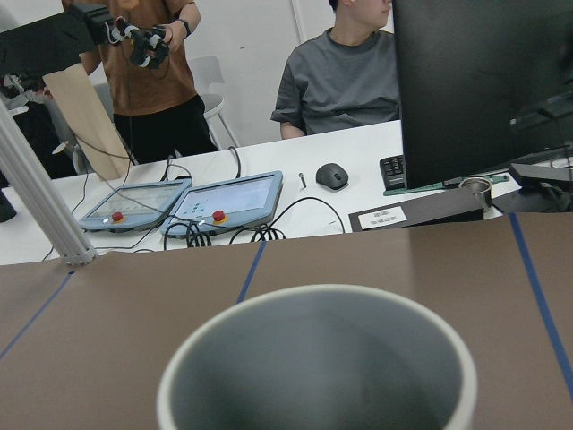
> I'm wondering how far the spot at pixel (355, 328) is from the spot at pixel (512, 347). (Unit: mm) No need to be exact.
around 384 millimeters
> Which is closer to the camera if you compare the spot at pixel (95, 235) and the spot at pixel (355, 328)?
the spot at pixel (355, 328)
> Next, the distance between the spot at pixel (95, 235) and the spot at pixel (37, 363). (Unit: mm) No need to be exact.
around 589 millimeters
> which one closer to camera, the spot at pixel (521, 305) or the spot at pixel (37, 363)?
the spot at pixel (521, 305)
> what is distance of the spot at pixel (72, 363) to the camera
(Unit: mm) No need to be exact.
around 618 millimeters
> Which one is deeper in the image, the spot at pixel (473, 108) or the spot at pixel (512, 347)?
the spot at pixel (473, 108)
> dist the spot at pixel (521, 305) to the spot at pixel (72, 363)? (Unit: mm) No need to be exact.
around 623 millimeters
